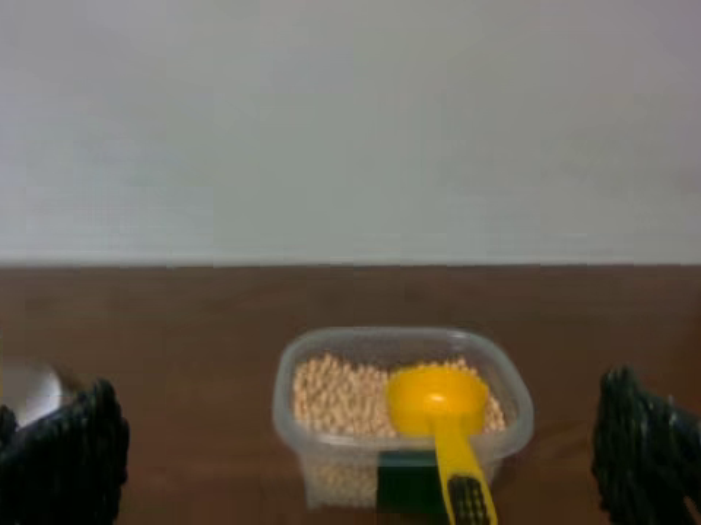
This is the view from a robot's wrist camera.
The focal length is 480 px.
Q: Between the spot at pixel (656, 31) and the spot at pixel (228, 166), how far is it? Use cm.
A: around 53.5 cm
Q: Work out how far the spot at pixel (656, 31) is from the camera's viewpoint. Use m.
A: around 0.553 m
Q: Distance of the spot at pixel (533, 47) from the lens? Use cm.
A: around 55.0 cm
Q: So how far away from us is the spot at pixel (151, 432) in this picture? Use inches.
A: around 14.0 in
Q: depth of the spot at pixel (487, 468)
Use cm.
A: around 27.5 cm
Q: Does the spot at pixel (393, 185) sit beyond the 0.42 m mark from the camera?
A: yes
